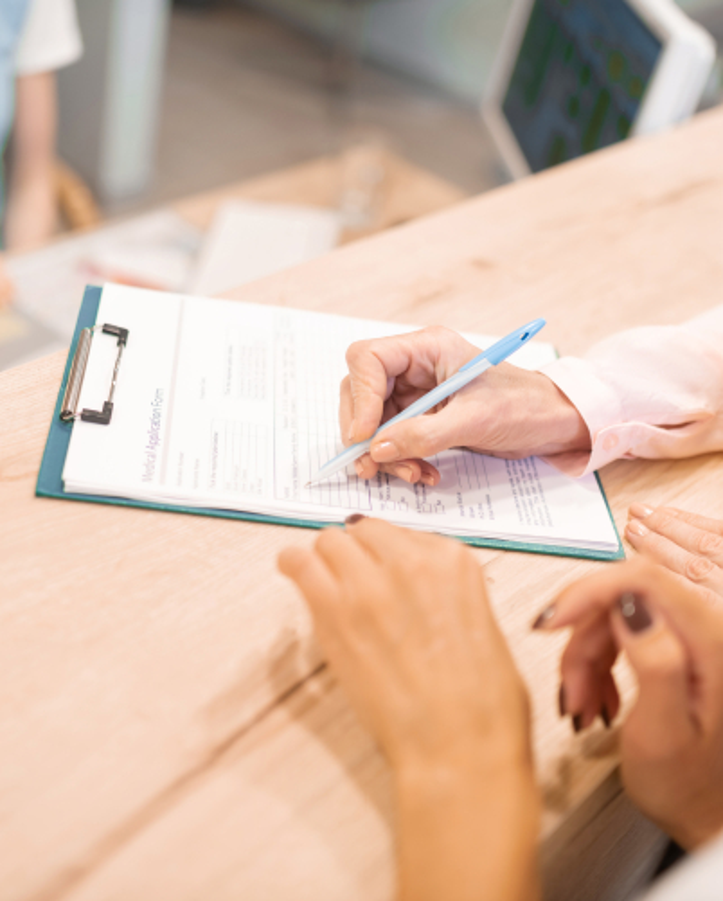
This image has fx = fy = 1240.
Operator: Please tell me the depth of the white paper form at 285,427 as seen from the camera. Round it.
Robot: 24 in
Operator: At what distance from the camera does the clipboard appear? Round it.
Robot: 23 in
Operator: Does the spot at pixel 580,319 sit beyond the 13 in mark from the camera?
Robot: yes
